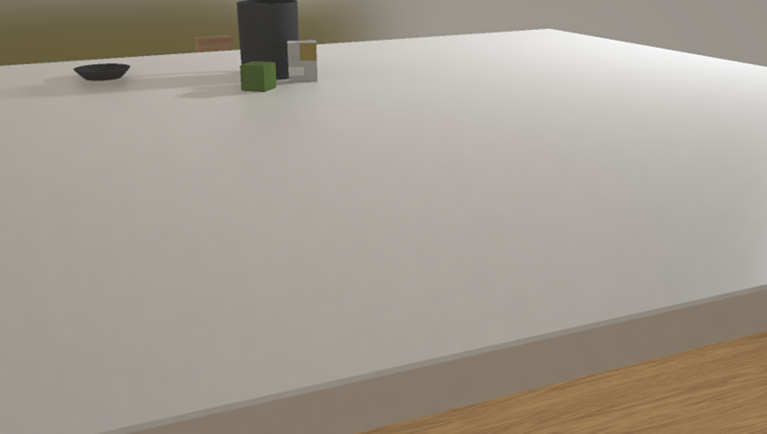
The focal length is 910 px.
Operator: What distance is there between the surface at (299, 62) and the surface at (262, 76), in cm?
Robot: 7.8
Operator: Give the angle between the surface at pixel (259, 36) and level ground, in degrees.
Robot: 89
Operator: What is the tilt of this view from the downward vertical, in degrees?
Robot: 72
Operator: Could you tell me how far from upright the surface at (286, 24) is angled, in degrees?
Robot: 1
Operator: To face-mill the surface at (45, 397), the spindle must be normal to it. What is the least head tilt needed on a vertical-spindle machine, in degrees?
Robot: 0
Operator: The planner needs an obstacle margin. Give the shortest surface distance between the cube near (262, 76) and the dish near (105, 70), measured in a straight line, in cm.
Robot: 18.8
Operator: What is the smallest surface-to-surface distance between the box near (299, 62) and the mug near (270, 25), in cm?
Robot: 0.7
